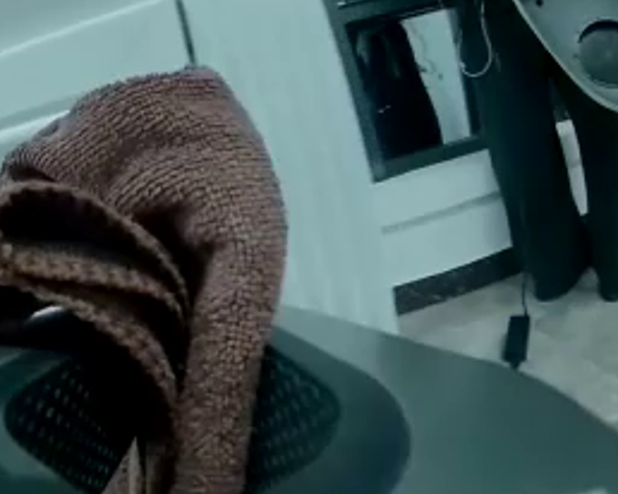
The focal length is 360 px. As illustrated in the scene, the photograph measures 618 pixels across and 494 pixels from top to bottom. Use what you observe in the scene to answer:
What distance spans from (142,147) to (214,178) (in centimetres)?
1.7

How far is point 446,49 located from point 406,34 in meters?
0.170

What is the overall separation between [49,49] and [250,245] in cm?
10.4

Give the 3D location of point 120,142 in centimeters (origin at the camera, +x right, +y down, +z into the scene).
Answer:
(-3.9, -2.0, 6.7)

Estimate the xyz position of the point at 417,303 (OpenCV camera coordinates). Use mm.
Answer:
(342, 182, 1227)

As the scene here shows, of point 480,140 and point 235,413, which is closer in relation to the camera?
point 235,413

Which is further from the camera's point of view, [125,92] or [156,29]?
[156,29]

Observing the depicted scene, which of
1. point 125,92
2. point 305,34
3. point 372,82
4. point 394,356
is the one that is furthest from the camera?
point 372,82

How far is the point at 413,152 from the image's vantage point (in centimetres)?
140.5

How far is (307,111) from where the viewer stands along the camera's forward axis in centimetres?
12.1

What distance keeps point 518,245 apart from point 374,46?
86.4 cm

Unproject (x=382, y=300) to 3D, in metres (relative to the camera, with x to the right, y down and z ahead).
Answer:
(0.026, 0.020, 0.141)

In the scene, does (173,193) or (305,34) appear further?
(305,34)

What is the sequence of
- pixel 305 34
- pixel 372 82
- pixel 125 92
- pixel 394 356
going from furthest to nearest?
pixel 372 82
pixel 305 34
pixel 394 356
pixel 125 92

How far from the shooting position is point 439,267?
3.961ft

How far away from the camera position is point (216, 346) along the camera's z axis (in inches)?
3.31

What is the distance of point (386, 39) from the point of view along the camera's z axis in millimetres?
1301

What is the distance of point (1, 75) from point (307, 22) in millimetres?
121

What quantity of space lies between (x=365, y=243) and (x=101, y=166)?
0.094m

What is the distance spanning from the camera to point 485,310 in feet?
3.892

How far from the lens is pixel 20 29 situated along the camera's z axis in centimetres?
9.5

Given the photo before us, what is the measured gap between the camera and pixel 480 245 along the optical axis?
3.937 feet

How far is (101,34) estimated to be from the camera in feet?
0.313
